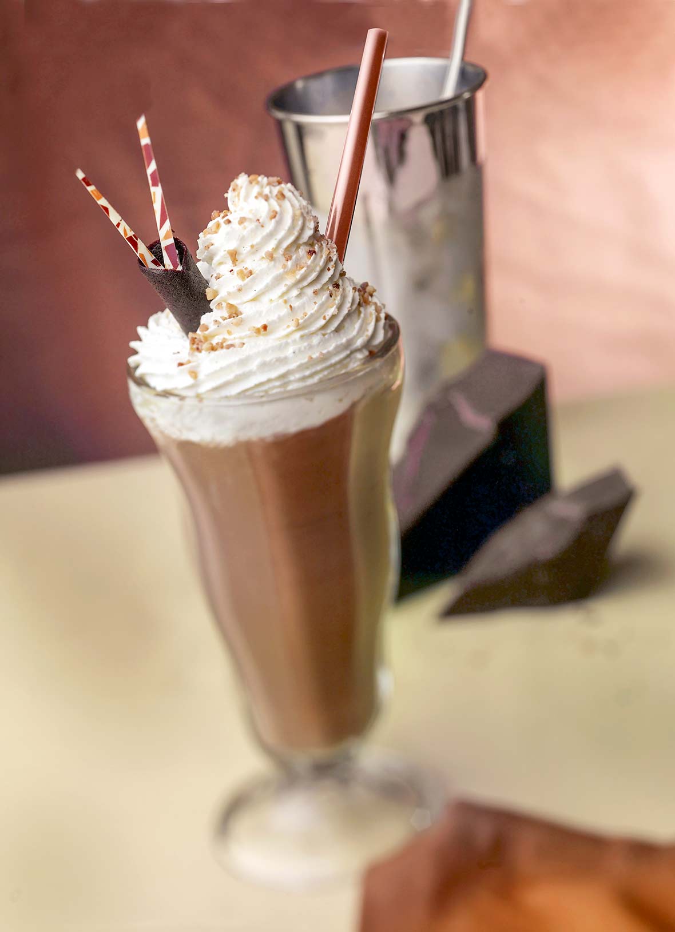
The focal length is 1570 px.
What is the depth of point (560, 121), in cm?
100.4
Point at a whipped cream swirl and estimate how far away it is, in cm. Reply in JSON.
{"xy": [264, 305], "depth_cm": 50.6}
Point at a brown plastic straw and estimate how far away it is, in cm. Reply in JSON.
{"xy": [355, 140], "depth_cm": 51.0}
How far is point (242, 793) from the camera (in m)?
0.64
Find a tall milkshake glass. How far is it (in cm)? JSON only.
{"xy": [301, 606], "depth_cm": 55.4}
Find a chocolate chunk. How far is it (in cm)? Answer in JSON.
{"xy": [472, 465], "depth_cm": 72.4}
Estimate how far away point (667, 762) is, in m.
0.61
